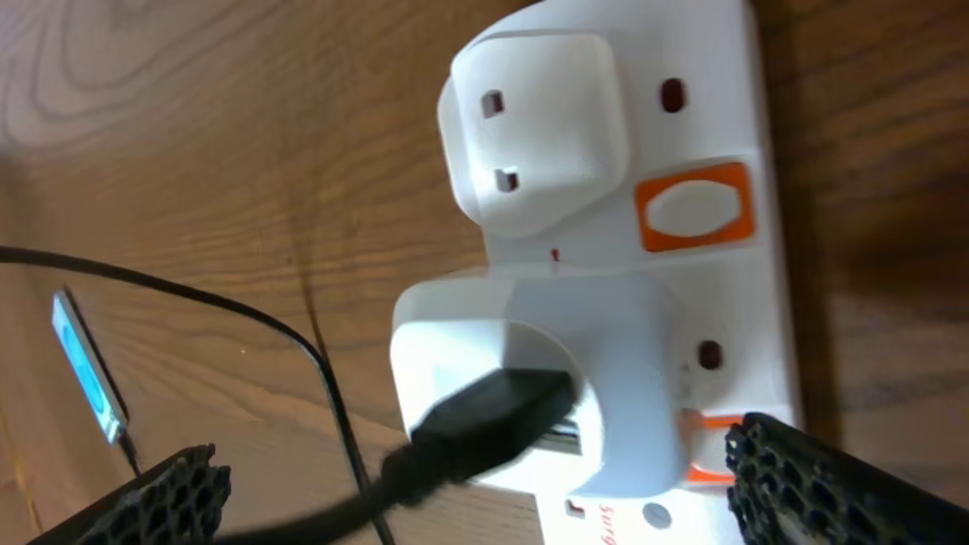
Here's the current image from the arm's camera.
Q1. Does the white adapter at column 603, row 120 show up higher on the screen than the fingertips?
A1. yes

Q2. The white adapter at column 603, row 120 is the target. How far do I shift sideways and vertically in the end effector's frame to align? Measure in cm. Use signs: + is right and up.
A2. (3.1, 5.7)

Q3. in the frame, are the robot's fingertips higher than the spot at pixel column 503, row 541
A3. yes

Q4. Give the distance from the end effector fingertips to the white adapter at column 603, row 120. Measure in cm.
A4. 7.7

